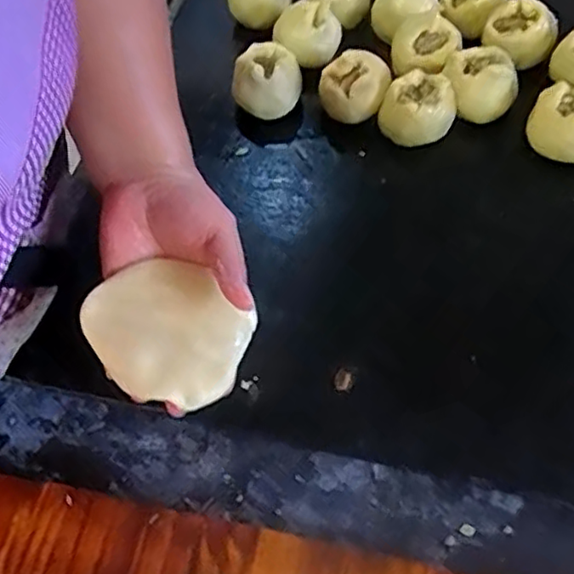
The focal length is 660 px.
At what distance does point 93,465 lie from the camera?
1.797 ft

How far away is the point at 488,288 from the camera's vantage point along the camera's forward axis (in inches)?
24.48

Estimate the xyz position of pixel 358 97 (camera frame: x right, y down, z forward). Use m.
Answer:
(0.075, -0.198, 0.707)

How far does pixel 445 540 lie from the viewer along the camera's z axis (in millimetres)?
507

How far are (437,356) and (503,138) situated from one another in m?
0.273

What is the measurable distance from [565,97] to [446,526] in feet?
1.422

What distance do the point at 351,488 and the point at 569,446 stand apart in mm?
180

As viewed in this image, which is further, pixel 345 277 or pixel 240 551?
pixel 345 277

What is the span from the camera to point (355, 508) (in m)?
0.524

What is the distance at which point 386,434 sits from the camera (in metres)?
0.554

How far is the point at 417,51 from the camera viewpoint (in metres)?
0.738

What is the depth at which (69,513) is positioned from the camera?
0.471 metres

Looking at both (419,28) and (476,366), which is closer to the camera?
(476,366)

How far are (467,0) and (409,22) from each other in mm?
79

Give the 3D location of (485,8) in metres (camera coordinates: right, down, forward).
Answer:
(0.220, -0.310, 0.761)

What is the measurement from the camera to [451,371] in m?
0.590

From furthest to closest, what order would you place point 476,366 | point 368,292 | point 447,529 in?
point 368,292 > point 476,366 > point 447,529

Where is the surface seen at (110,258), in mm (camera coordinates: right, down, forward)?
(-122, -19, 455)

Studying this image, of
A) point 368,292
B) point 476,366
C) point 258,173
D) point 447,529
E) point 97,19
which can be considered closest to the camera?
point 97,19

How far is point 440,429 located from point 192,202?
0.940 ft

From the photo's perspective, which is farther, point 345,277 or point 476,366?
point 345,277

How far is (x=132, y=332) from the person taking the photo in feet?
1.428

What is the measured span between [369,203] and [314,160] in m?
0.084
